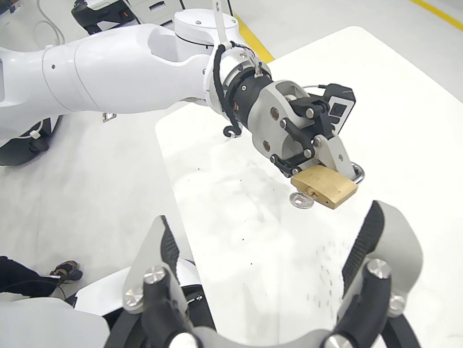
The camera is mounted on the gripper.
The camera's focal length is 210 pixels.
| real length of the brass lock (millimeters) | 48 |
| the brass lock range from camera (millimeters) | 169 |
